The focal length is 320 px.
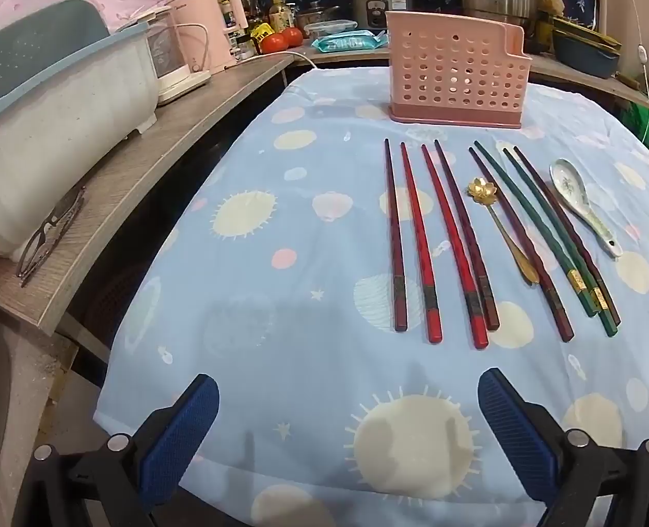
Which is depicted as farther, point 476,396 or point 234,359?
point 234,359

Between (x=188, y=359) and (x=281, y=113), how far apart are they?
0.382 metres

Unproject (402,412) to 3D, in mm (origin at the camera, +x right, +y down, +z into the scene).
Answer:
(41, 80, 154)

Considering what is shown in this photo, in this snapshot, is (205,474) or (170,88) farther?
(170,88)

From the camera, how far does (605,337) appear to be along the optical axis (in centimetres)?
15.1

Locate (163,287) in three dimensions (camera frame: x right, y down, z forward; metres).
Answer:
(-0.139, 0.019, 0.249)

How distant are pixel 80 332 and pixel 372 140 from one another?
15.55 inches

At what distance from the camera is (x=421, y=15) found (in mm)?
264

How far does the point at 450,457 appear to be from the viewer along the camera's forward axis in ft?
0.432

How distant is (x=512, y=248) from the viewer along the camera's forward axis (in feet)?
0.710

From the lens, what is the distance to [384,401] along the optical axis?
16.0 centimetres

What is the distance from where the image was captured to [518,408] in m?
0.076

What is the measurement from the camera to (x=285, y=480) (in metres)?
0.142

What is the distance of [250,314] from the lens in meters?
0.214

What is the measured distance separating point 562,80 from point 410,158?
0.682m

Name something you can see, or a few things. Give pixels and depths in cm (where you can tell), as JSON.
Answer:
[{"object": "pink perforated holder", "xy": [454, 74], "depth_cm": 31.3}, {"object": "gold flower spoon", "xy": [500, 224], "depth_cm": 23.5}, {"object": "white tub", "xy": [40, 151]}, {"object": "white ceramic spoon", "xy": [582, 203], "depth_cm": 23.2}, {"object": "wooden counter", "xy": [148, 162], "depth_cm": 32.4}]

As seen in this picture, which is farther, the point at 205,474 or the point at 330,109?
the point at 330,109

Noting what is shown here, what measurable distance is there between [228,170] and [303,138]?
9.8 cm
